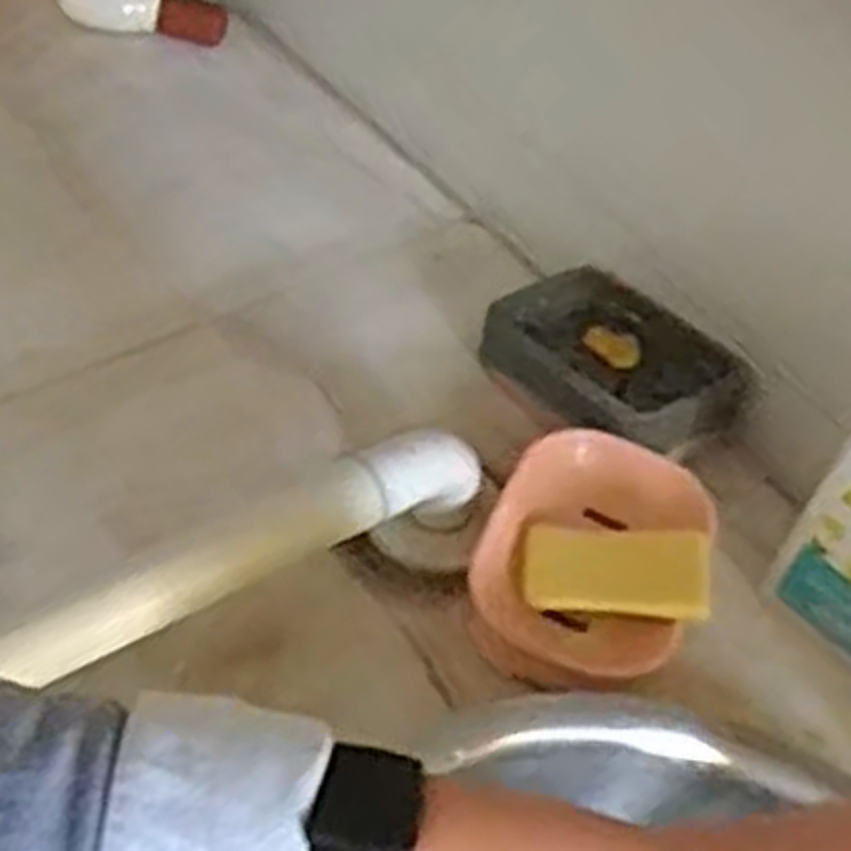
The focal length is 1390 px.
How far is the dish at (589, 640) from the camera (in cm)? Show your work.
Edge pixels: (587, 428), (587, 687)
Physical size ≈ 12.9 cm
Size in the image = 687 − 428 = 259 px
Depth = focal length × physical size / size in the image = 1390 × 12.9 / 259 = 69.2 cm
